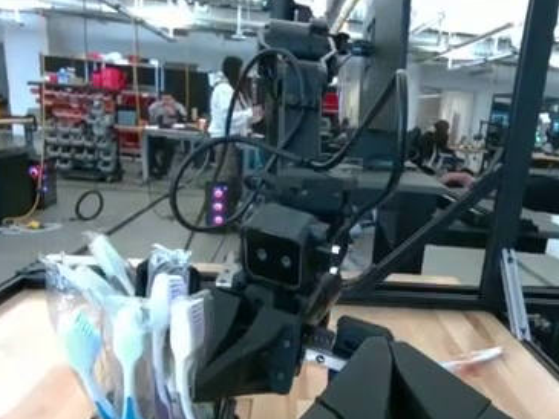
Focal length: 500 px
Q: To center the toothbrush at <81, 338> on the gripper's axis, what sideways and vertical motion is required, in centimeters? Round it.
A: Move 14 centimeters left and 6 centimeters down.
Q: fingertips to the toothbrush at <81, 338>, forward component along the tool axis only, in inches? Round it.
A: 5 inches from the fingertips.
